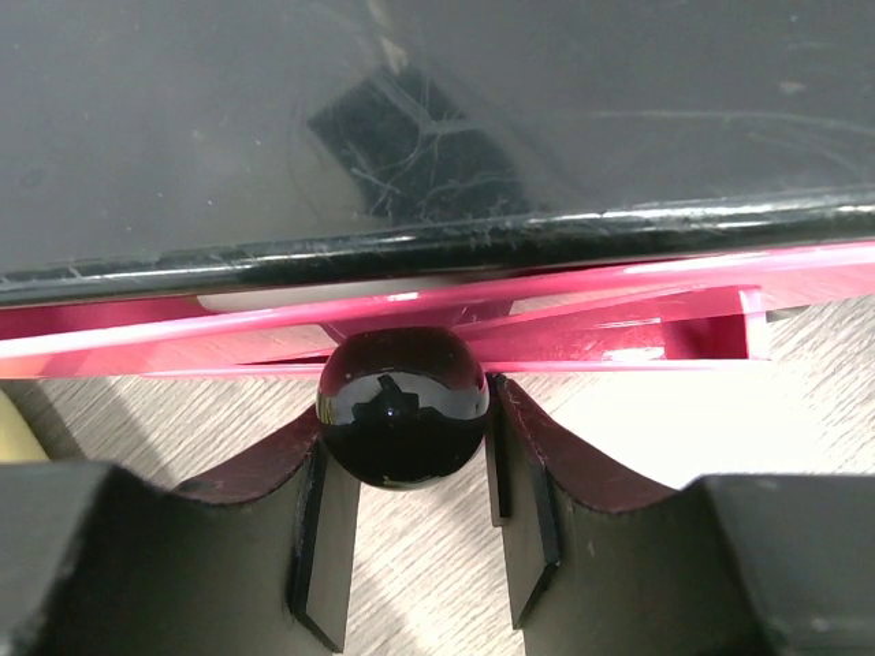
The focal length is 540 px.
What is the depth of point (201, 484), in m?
0.075
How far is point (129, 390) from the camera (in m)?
0.274
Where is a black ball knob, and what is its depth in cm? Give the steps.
Position in the image: (402, 403)
Edge pixels: (317, 407), (487, 407)
Apparent size = 487 - 317 = 170 px
True size ~ 3.6 cm
Depth = focal length * true size / apparent size = 540 * 3.6 / 170 = 11.4 cm
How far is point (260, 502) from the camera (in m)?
0.063
